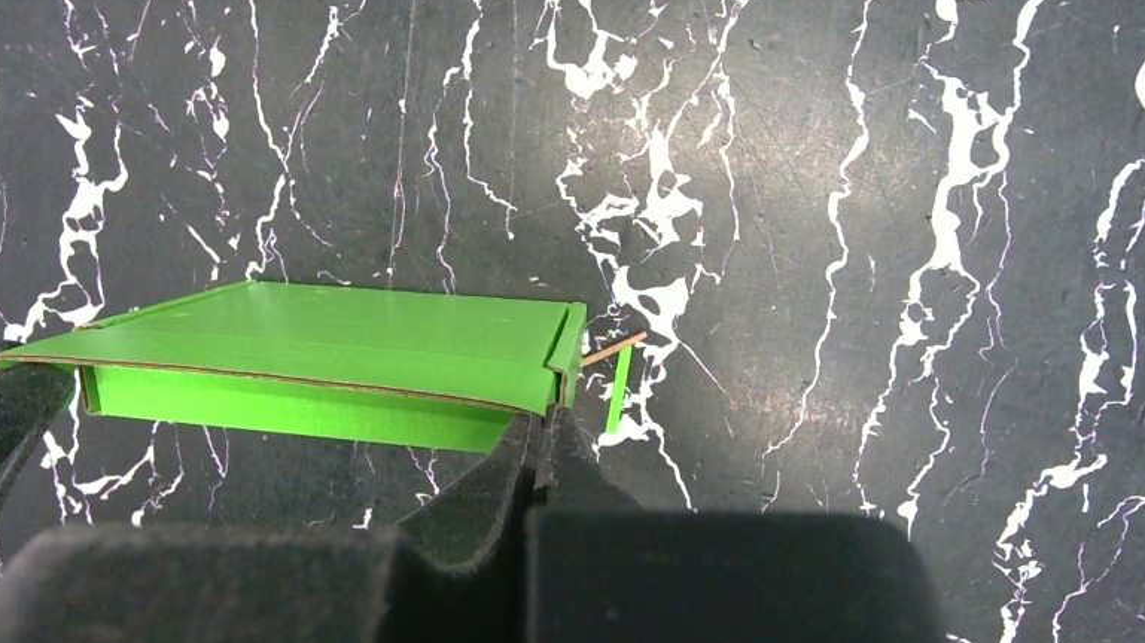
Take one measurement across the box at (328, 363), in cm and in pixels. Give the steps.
Actual size ≈ 13.6 cm
Edge pixels: (23, 343), (576, 380)
Apparent size = sqrt((576 - 23)^2 + (380 - 343)^2) = 554 px
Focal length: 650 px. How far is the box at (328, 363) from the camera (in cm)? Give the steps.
Depth = focal length * actual size / apparent size = 650 * 13.6 / 554 = 16.0 cm
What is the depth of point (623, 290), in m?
0.23
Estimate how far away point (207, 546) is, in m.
0.03
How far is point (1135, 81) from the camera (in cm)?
20.7
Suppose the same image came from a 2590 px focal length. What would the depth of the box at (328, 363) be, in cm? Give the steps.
Depth = focal length * actual size / apparent size = 2590 * 13.6 / 554 = 63.6 cm
